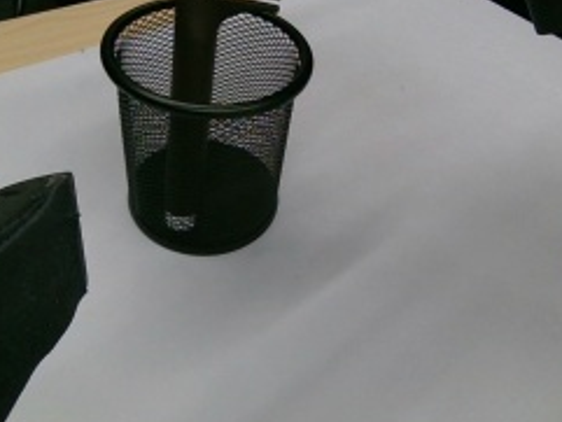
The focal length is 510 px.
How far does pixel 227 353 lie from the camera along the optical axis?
23.4 centimetres

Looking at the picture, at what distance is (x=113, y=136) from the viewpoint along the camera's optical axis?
316mm

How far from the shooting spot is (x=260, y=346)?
0.238 metres

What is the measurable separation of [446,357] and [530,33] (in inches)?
14.89

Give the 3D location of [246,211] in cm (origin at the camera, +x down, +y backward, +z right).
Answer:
(0.0, -25.4, -1.7)

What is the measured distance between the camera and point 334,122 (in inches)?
13.85

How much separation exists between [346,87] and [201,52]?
0.207m

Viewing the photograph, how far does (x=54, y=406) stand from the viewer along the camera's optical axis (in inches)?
8.28

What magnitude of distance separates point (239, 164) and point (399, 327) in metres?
0.115

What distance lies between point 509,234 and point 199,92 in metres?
0.209

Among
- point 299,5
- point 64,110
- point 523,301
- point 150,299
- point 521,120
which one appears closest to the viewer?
point 150,299

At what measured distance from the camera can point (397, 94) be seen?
0.384 m

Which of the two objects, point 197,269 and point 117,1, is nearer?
point 197,269

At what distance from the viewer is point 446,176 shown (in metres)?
0.331

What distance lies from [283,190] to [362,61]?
16.4cm

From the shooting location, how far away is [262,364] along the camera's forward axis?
233 mm

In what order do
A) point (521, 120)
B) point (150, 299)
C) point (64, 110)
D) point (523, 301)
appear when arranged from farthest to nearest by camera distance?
1. point (521, 120)
2. point (64, 110)
3. point (523, 301)
4. point (150, 299)

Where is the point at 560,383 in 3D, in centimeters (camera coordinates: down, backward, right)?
(8.4, -24.4, 13.6)

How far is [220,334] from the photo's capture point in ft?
0.787

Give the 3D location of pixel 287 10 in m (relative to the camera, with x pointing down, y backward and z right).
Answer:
(-0.179, -0.445, 0.006)

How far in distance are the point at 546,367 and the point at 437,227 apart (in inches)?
3.68

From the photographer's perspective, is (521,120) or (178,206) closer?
(178,206)

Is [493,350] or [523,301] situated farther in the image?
[523,301]
